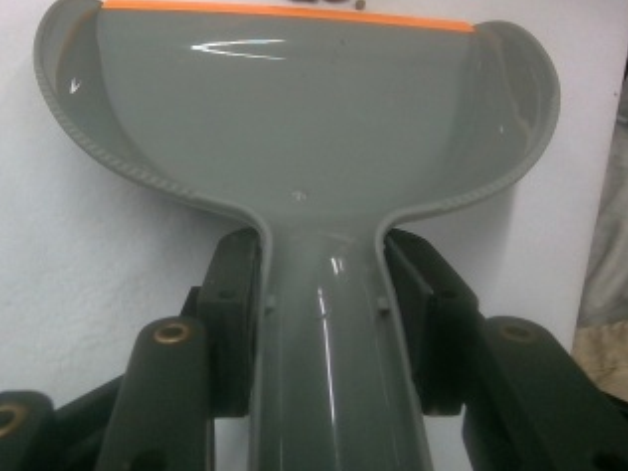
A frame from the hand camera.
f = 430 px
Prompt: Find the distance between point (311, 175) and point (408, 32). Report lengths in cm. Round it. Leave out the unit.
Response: 9

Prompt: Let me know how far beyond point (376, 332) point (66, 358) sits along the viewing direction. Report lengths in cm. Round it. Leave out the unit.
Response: 4

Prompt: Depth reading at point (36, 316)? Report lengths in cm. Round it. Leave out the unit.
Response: 12

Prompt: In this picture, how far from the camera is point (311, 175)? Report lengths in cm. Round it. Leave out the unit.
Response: 16

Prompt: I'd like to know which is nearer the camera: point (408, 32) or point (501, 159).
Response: point (501, 159)

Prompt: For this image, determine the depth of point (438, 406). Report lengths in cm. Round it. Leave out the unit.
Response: 8

